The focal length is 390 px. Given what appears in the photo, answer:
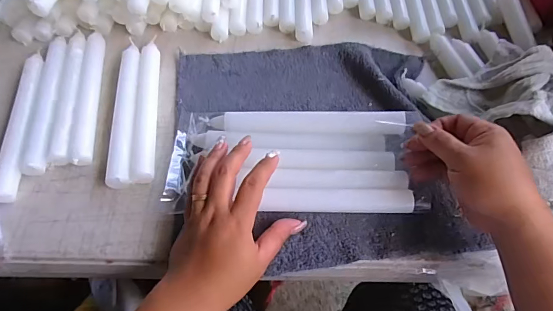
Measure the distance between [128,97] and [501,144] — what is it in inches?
14.52

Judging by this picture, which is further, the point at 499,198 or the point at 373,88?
the point at 373,88

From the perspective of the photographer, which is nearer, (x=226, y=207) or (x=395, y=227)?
(x=226, y=207)

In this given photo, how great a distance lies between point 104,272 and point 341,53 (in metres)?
0.367

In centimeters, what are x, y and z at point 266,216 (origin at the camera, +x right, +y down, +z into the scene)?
(-0.9, 5.8, 36.9)

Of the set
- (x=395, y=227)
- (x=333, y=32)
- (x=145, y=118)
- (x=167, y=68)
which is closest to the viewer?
(x=395, y=227)

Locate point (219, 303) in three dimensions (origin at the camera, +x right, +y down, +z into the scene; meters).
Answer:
(-0.045, 0.117, 0.307)

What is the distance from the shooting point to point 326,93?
0.460m

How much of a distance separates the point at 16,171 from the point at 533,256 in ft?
1.497

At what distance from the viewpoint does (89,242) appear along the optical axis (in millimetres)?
358

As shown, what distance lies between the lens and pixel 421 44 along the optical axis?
1.703ft

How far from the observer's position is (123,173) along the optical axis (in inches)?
14.73

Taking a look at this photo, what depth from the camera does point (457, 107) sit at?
1.374ft

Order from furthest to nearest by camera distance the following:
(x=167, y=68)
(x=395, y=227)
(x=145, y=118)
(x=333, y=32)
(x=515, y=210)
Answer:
(x=333, y=32) > (x=167, y=68) > (x=145, y=118) > (x=395, y=227) > (x=515, y=210)

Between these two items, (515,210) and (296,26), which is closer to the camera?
(515,210)

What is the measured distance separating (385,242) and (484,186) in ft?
0.324

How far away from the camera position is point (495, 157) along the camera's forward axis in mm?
299

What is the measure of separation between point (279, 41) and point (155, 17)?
0.167 meters

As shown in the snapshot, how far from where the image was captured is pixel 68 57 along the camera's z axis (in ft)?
1.538

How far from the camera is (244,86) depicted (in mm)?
463

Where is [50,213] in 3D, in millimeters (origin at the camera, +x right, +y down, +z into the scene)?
(-215, 55, 370)

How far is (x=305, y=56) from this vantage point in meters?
0.495

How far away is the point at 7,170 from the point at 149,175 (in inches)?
5.35
